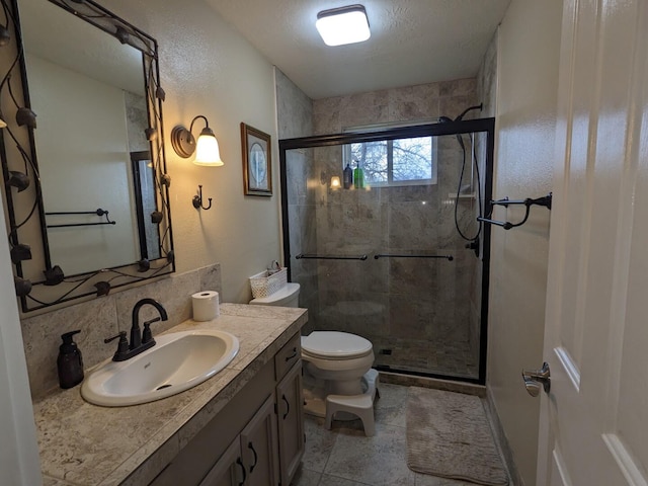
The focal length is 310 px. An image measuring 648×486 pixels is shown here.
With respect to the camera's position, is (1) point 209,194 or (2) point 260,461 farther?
(1) point 209,194

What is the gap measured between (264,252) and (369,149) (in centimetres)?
140

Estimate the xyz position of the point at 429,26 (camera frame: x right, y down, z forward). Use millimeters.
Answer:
(656, -1340, 1915)

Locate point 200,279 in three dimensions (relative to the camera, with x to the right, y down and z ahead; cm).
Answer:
(-63, 19, 158)

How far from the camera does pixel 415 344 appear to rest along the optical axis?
2.91m

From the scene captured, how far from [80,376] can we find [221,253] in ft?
2.94

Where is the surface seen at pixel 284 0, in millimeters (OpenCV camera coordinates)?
(-212, -1284, 1636)

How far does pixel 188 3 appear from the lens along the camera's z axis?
4.96ft

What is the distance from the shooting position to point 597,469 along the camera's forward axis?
1.61 feet

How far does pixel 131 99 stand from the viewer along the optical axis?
1.23 metres

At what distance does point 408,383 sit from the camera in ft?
7.91

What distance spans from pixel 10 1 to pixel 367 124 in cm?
256

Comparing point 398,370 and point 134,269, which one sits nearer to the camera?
point 134,269

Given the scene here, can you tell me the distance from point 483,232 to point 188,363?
6.60 ft

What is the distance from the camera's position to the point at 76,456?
2.21 ft

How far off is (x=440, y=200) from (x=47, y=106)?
265 cm

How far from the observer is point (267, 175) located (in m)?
2.32

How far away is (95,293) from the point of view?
3.50 feet

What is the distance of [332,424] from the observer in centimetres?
201

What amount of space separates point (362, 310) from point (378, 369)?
0.64 meters

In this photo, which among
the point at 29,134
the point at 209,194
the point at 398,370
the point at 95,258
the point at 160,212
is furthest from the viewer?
the point at 398,370

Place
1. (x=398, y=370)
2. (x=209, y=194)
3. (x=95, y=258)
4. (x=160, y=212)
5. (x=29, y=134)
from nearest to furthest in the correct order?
(x=29, y=134), (x=95, y=258), (x=160, y=212), (x=209, y=194), (x=398, y=370)
